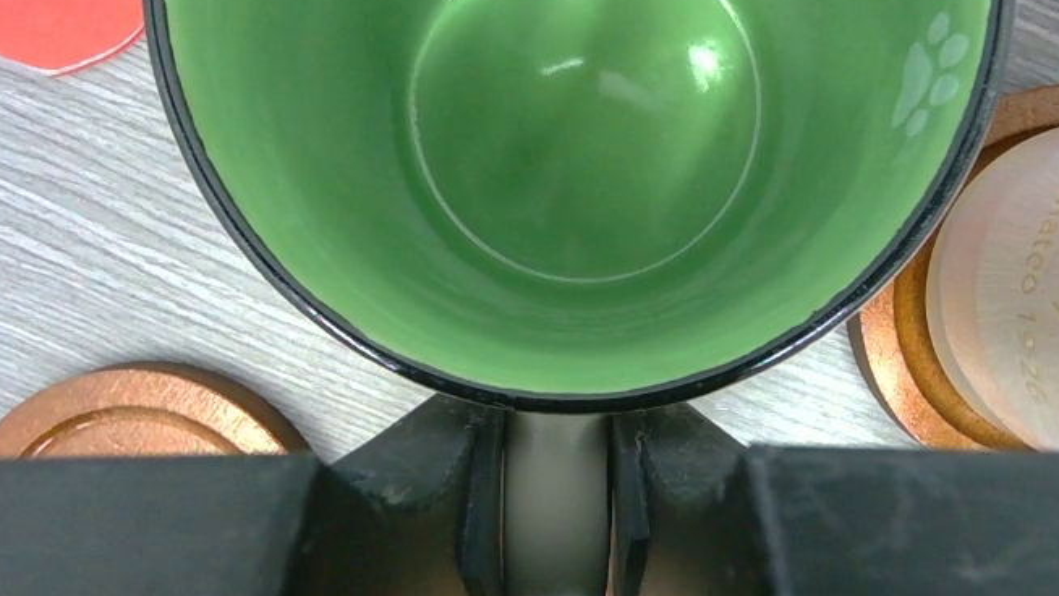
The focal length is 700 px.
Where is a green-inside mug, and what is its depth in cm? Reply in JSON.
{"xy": [577, 106], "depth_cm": 16.6}
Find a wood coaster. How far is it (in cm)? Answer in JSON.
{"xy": [128, 410], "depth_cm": 19.5}
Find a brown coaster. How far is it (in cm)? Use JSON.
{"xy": [925, 405], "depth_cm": 18.7}
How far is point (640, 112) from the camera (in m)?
0.165
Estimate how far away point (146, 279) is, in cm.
20.1
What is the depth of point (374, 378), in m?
0.201
